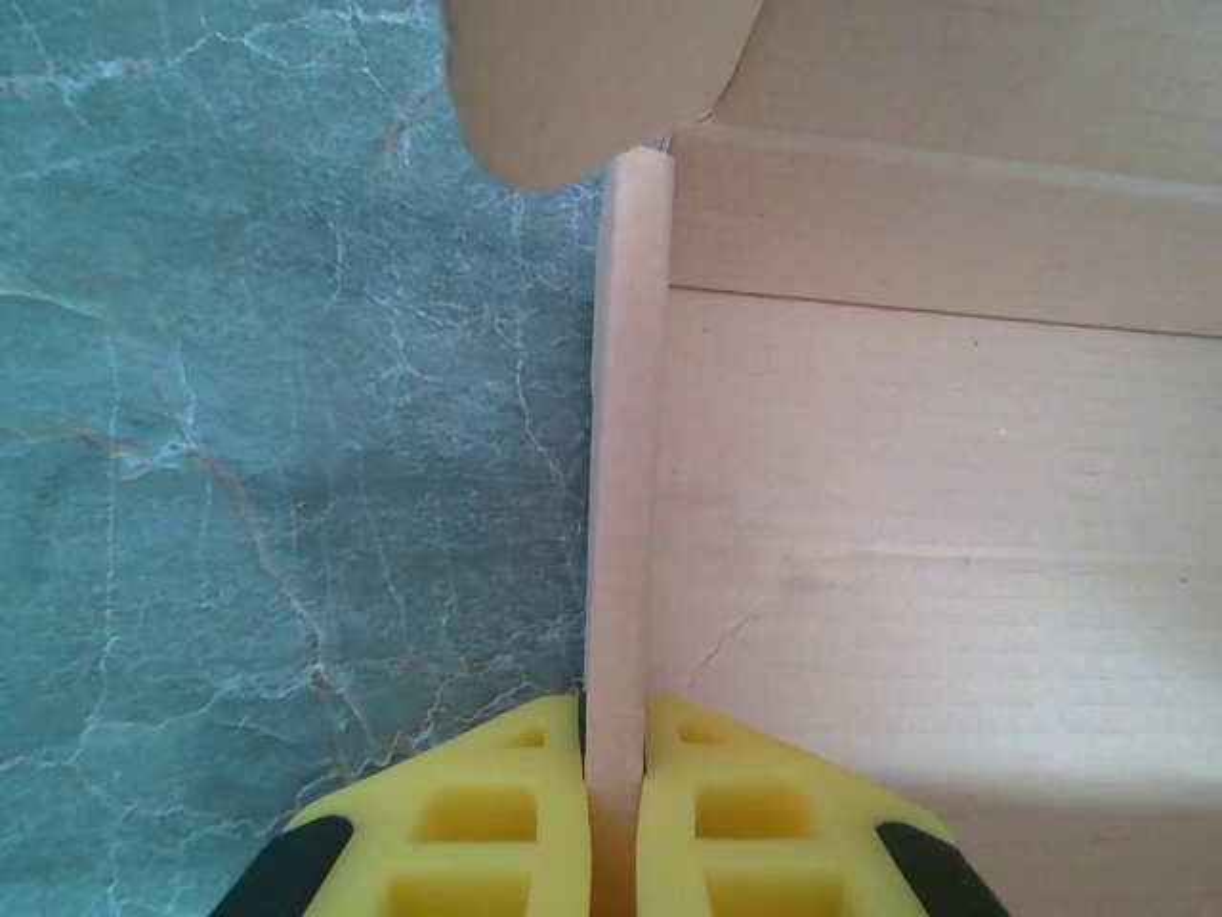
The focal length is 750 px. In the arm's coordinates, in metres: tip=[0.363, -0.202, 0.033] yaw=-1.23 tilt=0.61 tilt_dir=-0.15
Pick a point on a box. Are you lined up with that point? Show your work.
Box: pixel (919, 478)
Spot straight below the gripper: (569, 700)
Gap right in the image ≈ 0.059 m
Gap up in the image ≈ 0.033 m
Image right, in the arm's axes = (cos(yaw), sin(yaw)) = (cos(-1.23), sin(-1.23)) = (0.334, -0.942)
Image up, in the arm's axes = (-sin(yaw), cos(yaw)) = (0.942, 0.334)
Move = gap right × image right + gap up × image up = 0.059 × (0.334, -0.942) + 0.033 × (0.942, 0.334) = (0.051, -0.045) m
New position = tip + move = (0.363, -0.202) + (0.051, -0.045) = (0.414, -0.247) m
Distance to move = √(0.051² + (-0.045)²) = 0.068 m
Lined up (within 0.02 m)? 0.068 ≥ 0.02, so no
